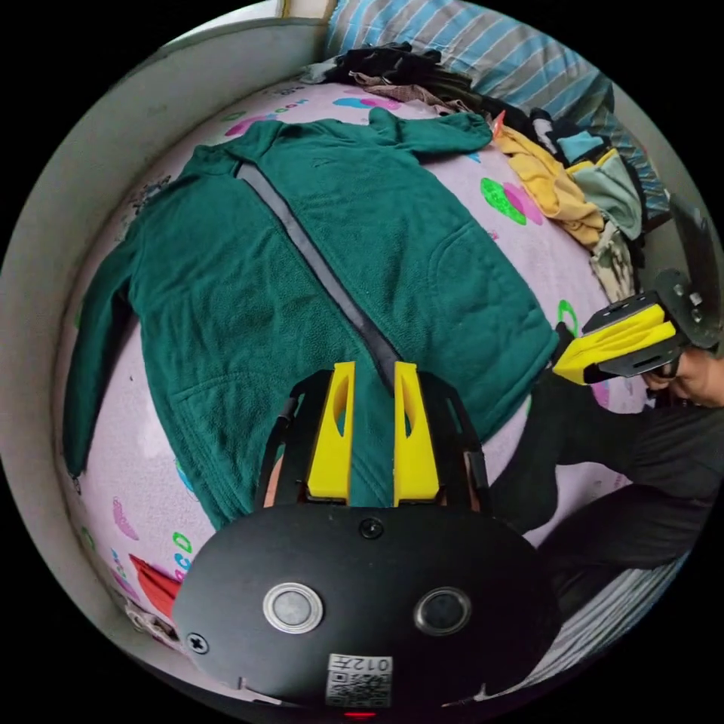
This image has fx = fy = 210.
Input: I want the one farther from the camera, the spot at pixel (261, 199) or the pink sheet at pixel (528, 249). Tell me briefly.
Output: That's the pink sheet at pixel (528, 249).
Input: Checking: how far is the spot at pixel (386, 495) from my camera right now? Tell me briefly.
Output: The spot at pixel (386, 495) sits about 8.4 inches away.
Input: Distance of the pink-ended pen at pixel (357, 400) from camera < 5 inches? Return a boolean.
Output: I don't see a pink-ended pen.
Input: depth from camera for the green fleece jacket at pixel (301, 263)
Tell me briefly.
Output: The camera is 9.4 inches from the green fleece jacket at pixel (301, 263).
